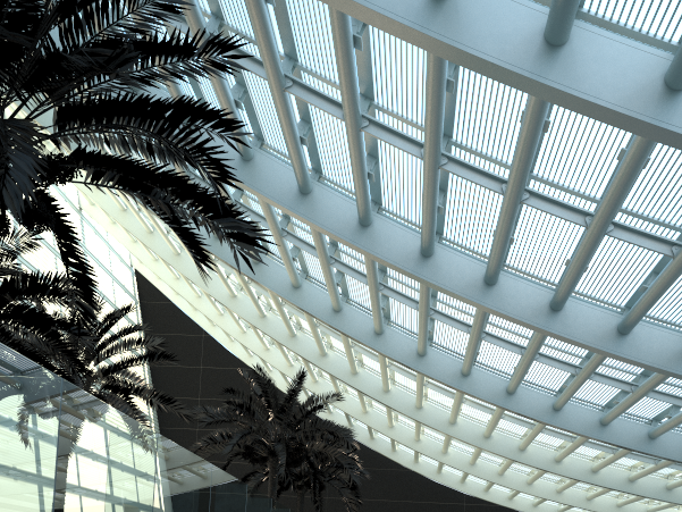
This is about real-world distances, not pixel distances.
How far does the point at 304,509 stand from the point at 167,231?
15.5 m

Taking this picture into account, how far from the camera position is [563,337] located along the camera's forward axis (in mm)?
13533

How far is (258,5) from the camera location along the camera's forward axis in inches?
397

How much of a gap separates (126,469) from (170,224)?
7.92 feet

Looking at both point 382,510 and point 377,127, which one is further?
point 382,510

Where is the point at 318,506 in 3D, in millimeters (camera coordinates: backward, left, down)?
(-35970, 863, 9147)

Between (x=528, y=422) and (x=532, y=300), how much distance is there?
929 cm

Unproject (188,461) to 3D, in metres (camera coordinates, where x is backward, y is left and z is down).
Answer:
(-11.56, 1.81, 2.38)

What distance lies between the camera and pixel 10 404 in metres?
6.54

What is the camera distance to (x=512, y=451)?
81.9 feet

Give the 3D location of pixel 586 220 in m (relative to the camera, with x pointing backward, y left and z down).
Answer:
(-10.88, -2.60, -0.36)

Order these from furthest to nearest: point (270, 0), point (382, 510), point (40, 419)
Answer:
1. point (382, 510)
2. point (270, 0)
3. point (40, 419)

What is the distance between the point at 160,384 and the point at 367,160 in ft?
92.0

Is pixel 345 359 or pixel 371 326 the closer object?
pixel 371 326

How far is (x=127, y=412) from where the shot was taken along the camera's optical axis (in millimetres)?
19157

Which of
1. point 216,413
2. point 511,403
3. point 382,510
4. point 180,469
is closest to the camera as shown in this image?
point 180,469

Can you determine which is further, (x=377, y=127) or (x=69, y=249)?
(x=377, y=127)

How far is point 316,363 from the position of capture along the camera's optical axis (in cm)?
2605

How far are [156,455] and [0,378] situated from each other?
3918 mm

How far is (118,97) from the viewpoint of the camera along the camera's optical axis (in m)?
8.54

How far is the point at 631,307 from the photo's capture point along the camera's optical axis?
1356 centimetres

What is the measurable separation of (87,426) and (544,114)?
4.72 m

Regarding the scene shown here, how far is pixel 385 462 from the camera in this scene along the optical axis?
37.6 m
